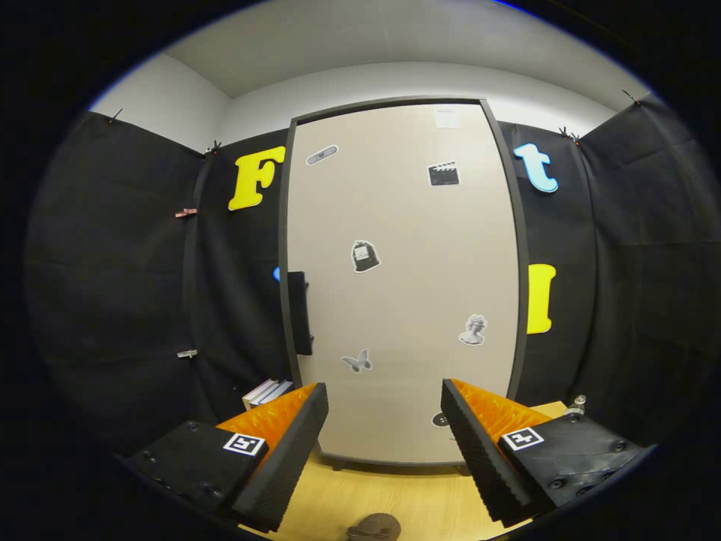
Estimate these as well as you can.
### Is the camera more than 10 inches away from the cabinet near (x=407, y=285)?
yep

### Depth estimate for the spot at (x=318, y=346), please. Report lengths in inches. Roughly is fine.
Maybe 15 inches.

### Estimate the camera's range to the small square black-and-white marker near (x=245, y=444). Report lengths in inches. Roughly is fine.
I'd estimate 2 inches.

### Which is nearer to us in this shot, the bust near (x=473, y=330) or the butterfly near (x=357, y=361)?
That's the bust.

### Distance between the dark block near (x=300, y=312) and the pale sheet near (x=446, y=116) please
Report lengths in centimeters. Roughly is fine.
Looks like 45 centimeters.

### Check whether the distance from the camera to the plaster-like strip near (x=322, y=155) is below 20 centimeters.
nope

